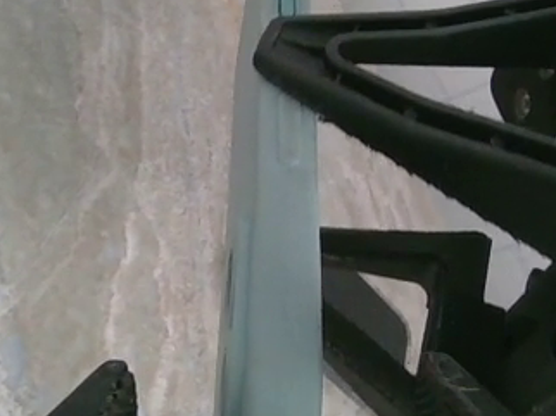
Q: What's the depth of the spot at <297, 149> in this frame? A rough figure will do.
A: 12 cm
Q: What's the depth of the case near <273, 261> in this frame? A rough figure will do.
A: 11 cm
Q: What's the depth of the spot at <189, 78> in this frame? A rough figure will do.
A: 38 cm
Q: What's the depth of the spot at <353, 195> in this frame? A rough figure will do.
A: 48 cm
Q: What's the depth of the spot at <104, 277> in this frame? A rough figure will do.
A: 30 cm
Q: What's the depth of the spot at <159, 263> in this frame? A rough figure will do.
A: 32 cm
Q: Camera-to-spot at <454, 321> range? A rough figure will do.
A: 19 cm
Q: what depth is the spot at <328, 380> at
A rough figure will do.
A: 39 cm
